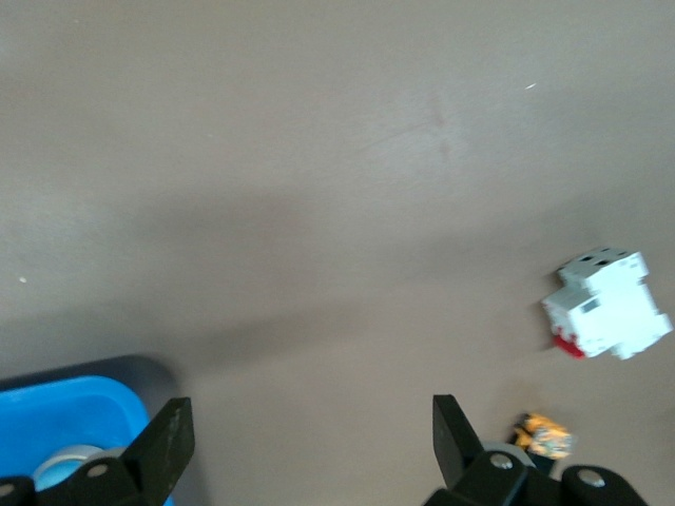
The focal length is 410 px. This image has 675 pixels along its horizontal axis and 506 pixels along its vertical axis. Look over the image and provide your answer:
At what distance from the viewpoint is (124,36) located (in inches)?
10.95

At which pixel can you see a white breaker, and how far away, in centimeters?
(606, 306), 30.3 centimeters

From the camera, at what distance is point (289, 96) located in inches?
11.55

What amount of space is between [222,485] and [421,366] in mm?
195

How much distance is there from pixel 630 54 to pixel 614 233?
5.40 inches

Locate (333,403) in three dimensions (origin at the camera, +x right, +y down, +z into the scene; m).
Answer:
(-0.005, 0.122, 0.335)

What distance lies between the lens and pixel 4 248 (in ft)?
0.966

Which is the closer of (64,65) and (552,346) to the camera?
(64,65)

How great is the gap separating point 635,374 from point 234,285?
352 millimetres

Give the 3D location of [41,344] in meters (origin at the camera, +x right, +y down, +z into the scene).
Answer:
(-0.227, 0.068, 0.307)

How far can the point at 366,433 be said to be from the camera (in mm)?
342

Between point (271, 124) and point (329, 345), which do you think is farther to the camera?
point (329, 345)

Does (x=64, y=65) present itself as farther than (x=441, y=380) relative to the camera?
No

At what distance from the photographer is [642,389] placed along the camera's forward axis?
0.358 metres

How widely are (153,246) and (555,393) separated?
35.3 cm

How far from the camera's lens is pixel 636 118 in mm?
316

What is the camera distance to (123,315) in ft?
1.015

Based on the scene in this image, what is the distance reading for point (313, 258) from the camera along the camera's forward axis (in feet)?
1.031
